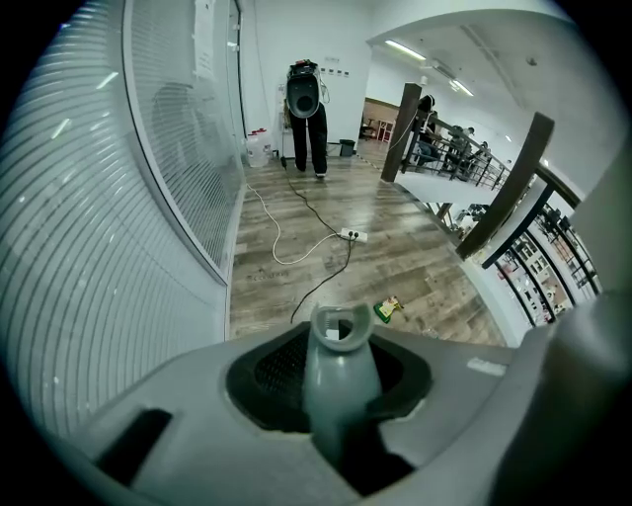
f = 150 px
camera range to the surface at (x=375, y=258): 1.036m
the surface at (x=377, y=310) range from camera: 0.782m
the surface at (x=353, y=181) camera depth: 1.855m
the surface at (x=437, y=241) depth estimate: 1.202m
